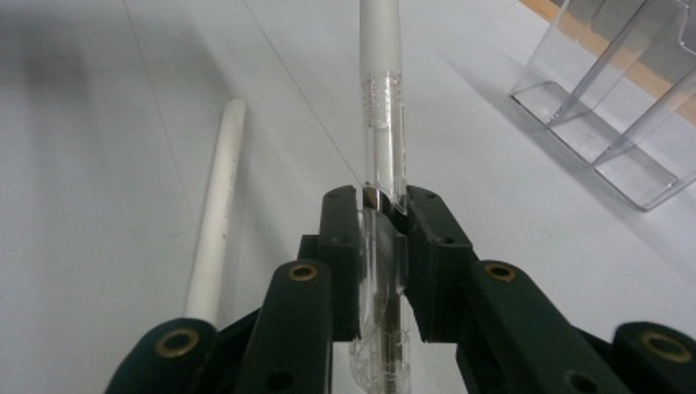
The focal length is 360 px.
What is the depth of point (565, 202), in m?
0.224
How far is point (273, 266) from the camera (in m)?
0.171
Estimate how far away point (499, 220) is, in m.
0.208
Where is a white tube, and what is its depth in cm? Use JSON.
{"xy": [206, 274], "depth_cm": 15.2}
